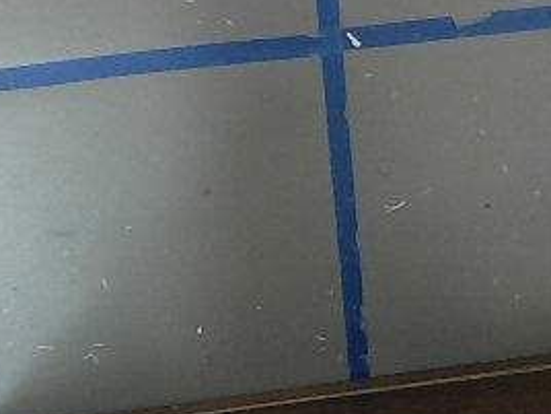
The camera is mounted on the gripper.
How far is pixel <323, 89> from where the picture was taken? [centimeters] about 42.6 cm
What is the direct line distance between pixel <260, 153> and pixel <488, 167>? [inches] about 4.0 in
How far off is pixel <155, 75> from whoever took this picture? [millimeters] about 419 mm
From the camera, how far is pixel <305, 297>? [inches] about 17.6 in
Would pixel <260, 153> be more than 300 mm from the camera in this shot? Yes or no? yes
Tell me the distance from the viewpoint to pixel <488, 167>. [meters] about 0.439 m
